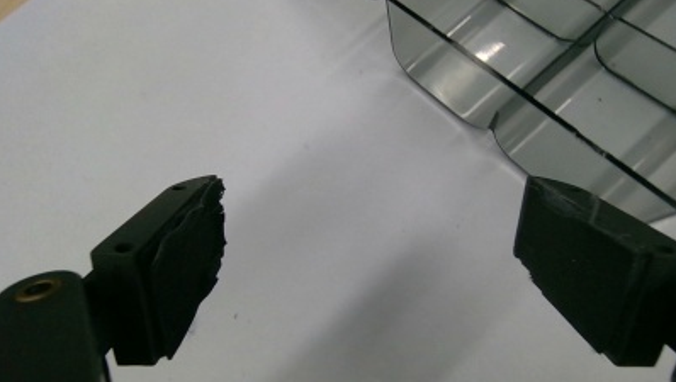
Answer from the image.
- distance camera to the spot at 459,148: 0.164 m.
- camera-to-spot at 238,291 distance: 0.163 m.
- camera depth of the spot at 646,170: 0.142 m.
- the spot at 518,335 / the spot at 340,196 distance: 0.090 m.
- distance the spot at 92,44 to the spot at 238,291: 0.189 m.
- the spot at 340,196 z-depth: 0.168 m.
